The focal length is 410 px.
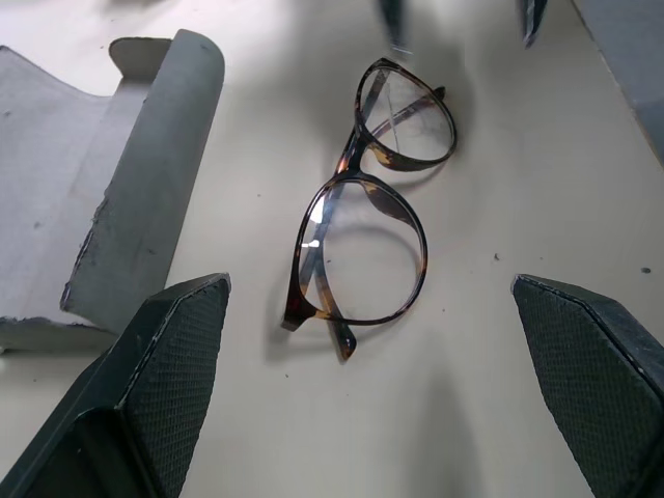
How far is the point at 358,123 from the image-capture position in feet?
0.592

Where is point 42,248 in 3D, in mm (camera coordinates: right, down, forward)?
(-134, -1, 188)

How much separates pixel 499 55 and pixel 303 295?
0.484ft

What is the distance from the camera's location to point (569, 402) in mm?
78

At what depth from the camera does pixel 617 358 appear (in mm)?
64

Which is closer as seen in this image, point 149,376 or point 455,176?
point 149,376

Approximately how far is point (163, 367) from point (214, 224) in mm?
114

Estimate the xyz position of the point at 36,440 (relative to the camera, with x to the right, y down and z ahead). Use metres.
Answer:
(-0.039, 0.025, 0.053)

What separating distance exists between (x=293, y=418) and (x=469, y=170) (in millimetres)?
114

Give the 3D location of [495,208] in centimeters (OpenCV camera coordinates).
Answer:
(6.2, -1.6, 15.2)

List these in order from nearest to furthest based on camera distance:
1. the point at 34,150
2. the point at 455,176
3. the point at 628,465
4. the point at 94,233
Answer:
the point at 628,465, the point at 94,233, the point at 455,176, the point at 34,150

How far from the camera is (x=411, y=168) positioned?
0.167 meters

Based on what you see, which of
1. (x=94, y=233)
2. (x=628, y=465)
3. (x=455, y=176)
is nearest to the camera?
(x=628, y=465)

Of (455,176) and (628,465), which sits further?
(455,176)

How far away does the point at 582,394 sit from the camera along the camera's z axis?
0.073 meters

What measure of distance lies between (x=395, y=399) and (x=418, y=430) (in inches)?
0.42

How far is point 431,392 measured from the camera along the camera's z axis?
0.125 meters

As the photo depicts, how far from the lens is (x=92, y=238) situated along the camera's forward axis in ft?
0.431

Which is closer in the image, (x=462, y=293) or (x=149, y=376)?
(x=149, y=376)

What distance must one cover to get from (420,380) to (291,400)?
42 mm

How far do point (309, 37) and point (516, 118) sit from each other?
0.401 feet

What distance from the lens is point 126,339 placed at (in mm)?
67

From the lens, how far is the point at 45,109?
22.5cm
